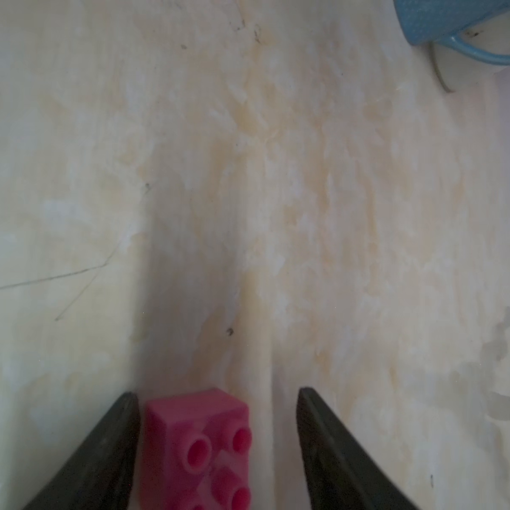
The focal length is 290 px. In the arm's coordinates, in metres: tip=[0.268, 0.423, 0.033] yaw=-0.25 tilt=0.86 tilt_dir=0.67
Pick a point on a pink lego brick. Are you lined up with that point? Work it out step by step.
Pink lego brick: pixel (199, 446)
Spot straight below the gripper: (219, 408)
Gap right in the picture ≈ -0.008 m
Gap up in the picture ≈ -0.007 m
Picture right, in the arm's axes = (cos(yaw), sin(yaw)) = (cos(-0.25), sin(-0.25)) = (0.969, -0.247)
Picture up, in the arm's axes = (-sin(yaw), cos(yaw)) = (0.247, 0.969)
Move = gap right × picture right + gap up × picture up = -0.008 × (0.969, -0.247) + (-0.007) × (0.247, 0.969) = (-0.009, -0.005) m
Target = tip + move = (0.268, 0.423) + (-0.009, -0.005) = (0.259, 0.418) m
Distance to move = √((-0.009)² + (-0.005)²) = 0.010 m
Lined up (within 0.02 m)? 0.010 < 0.02, so yes
